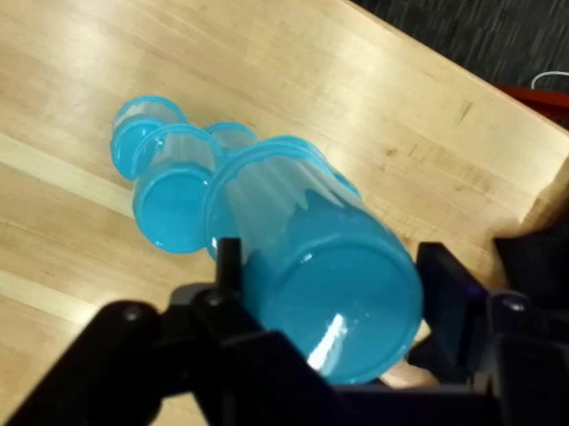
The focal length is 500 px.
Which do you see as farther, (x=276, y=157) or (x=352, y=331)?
(x=276, y=157)

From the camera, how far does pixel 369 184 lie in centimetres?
54.8

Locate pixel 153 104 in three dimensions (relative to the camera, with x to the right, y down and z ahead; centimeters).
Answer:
(-11.8, -9.8, 44.9)

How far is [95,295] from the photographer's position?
515 millimetres

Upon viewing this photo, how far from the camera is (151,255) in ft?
1.69

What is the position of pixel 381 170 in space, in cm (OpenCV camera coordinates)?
(10.2, -4.5, 54.6)

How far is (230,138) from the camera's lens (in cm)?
44.6

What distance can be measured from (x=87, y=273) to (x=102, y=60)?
0.21 metres

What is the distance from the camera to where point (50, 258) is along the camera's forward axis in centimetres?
49.6

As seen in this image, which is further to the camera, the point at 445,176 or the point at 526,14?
the point at 526,14

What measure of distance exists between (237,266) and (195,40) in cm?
38.9

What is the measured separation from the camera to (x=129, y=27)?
0.46 metres

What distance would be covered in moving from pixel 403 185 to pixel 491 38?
1277 millimetres

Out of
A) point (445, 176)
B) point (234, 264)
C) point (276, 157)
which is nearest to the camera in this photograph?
point (234, 264)

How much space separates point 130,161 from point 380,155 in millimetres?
277

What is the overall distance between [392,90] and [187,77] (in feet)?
0.68

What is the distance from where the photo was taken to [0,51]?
44.5 centimetres

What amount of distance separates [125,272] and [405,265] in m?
0.41

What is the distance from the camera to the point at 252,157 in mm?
235

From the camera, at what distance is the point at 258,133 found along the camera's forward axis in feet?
1.67

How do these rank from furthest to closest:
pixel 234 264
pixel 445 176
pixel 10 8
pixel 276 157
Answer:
pixel 445 176 > pixel 10 8 > pixel 276 157 > pixel 234 264

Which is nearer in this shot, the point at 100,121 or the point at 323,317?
the point at 323,317

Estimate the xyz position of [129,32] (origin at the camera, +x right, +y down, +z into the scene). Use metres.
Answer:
(-0.146, -0.169, 0.464)
